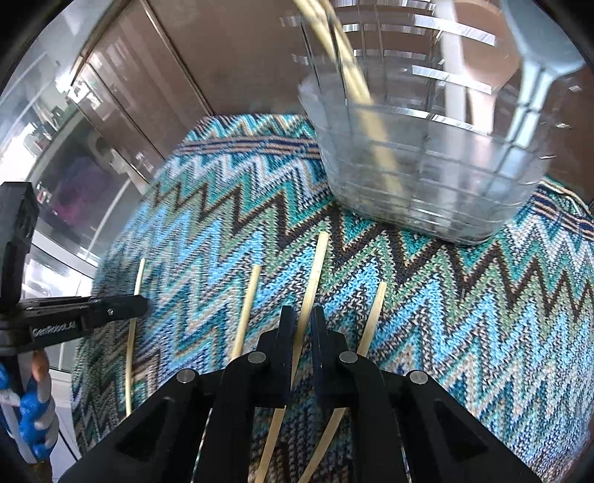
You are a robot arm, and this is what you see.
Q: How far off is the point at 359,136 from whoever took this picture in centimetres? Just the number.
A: 9.6
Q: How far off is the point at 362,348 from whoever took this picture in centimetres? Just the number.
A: 12.2
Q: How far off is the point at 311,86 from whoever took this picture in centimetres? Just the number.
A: 9.0
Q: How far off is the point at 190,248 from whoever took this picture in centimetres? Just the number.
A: 18.5
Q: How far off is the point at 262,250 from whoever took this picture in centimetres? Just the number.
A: 16.8
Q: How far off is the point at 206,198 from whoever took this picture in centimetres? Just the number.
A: 20.6
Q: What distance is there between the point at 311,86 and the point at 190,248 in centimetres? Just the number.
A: 16.0
